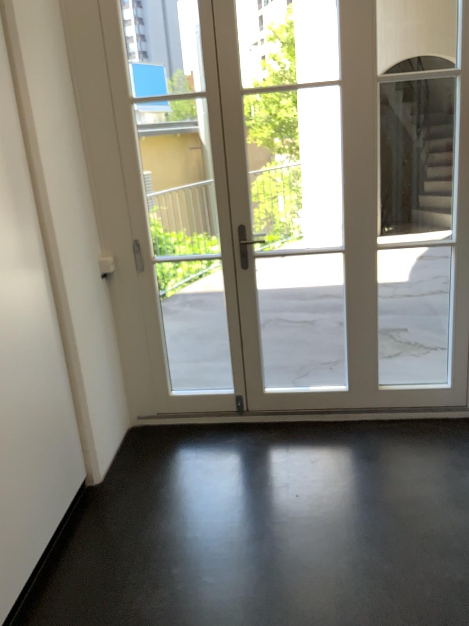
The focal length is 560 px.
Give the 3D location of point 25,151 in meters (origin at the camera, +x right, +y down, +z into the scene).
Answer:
(-0.81, -0.62, 2.17)

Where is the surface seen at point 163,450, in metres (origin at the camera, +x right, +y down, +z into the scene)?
(-0.37, 0.72, 2.96)

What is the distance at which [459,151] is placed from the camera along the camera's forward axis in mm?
2585

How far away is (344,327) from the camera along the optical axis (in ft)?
9.63

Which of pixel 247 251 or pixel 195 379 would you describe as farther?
pixel 195 379

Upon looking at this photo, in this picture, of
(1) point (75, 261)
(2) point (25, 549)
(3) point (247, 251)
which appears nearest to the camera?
(2) point (25, 549)

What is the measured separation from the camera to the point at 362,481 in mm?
2555

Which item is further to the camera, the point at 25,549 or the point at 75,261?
the point at 75,261

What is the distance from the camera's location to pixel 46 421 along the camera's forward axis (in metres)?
2.26

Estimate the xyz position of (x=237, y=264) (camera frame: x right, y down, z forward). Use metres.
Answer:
(0.01, -0.25, 2.90)

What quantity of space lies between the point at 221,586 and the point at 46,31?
7.44 feet

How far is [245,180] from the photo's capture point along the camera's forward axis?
276 cm

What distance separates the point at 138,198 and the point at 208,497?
149 centimetres

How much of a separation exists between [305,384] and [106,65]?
6.66ft

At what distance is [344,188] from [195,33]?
100 centimetres

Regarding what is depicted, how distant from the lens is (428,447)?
9.14ft

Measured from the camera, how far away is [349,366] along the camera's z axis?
298 centimetres

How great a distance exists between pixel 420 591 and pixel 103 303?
6.35 feet

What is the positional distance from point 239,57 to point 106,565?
226 centimetres

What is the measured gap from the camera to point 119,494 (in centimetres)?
261

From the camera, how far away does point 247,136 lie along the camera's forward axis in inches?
106

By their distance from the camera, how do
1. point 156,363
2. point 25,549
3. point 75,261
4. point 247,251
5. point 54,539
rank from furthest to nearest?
point 156,363
point 247,251
point 75,261
point 54,539
point 25,549
